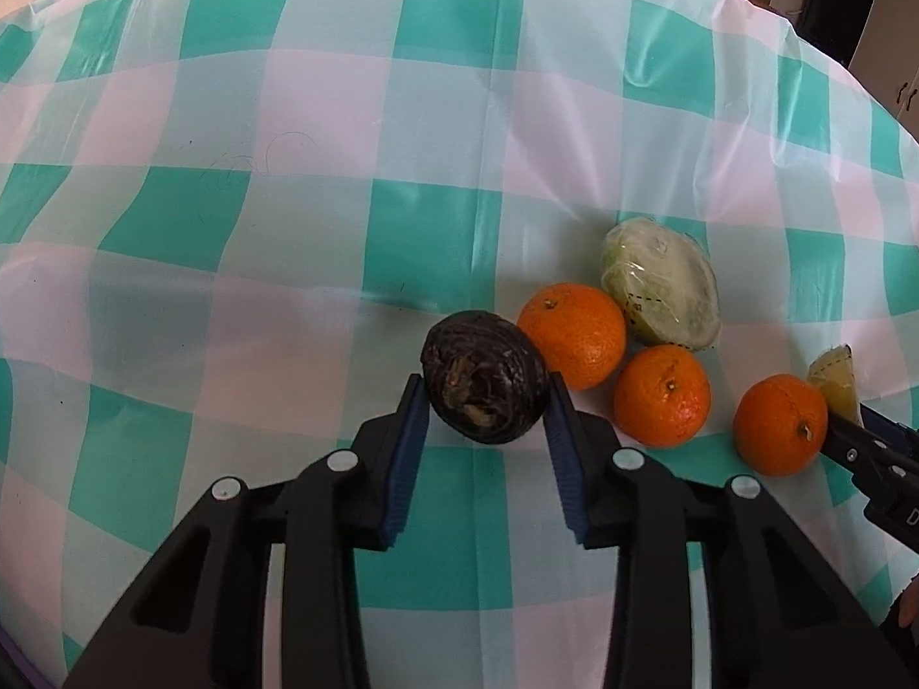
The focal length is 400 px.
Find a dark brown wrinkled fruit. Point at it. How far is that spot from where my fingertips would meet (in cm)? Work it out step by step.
Where the fingertips would meet: at (487, 392), depth ~ 13.1 cm
Dark brown wrinkled fruit: at (483, 369), depth ~ 10.4 cm
Forward = object depth - fingertip depth = 10.4 - 13.1 = -2.7 cm
Right of the fingertips ~ -0.1 cm
Down from the fingertips ~ -1.3 cm
Distance = sqrt(forward**2 + right**2 + down**2) = sqrt((-2.7)**2 + (-0.1)**2 + (-1.3)**2) = 3.0 cm
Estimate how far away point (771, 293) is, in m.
0.18
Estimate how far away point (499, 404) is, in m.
0.10
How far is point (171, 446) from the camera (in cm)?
10.2
